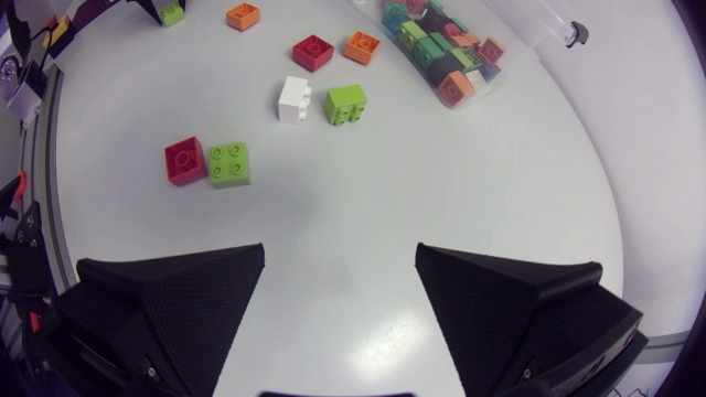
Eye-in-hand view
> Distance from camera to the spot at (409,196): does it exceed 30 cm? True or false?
false
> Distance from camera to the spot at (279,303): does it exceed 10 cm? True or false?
true
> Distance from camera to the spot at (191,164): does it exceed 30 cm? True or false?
false
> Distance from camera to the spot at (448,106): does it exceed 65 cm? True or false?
false
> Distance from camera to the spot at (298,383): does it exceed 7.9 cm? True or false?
true
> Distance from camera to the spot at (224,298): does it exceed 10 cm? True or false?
false
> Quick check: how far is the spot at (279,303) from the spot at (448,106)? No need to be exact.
about 27 cm
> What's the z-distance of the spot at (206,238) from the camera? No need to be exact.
about 18 cm
